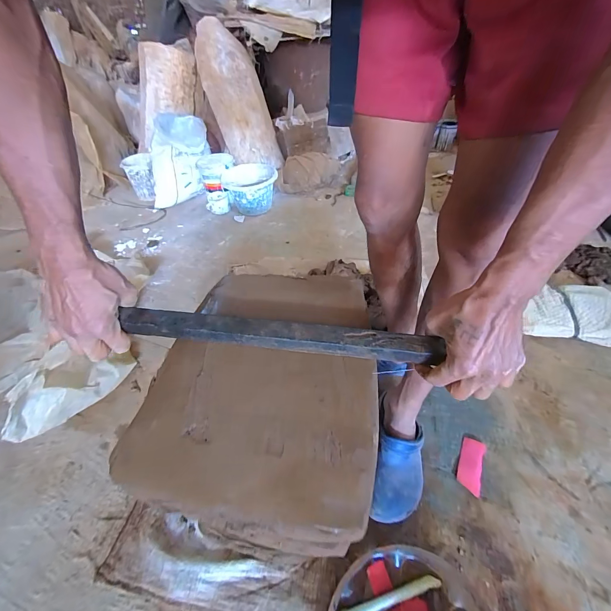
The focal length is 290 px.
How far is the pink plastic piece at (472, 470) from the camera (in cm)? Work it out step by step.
Edge pixels: (474, 437), (468, 490)
Physical span ≈ 11.3 cm
Span in the image = sqrt((474 - 468)^2 + (490 - 437)^2) = 53 px
Depth = focal length * physical span / span in the image = 290 * 11.3 / 53 = 61.8 cm
